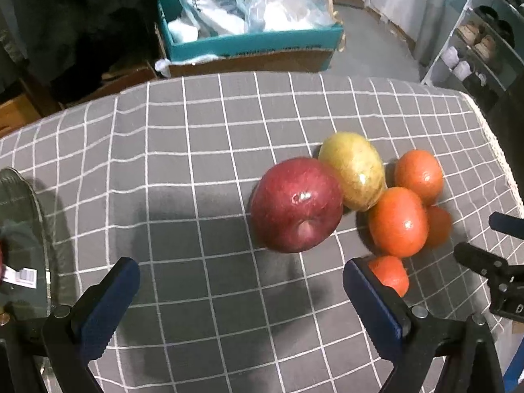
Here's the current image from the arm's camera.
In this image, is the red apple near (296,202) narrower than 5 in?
Yes.

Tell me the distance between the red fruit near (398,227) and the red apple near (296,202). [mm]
It comes to 98 mm.

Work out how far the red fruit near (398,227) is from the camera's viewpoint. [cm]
Approximately 17.0 cm.

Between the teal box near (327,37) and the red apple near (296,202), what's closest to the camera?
Closer: the red apple

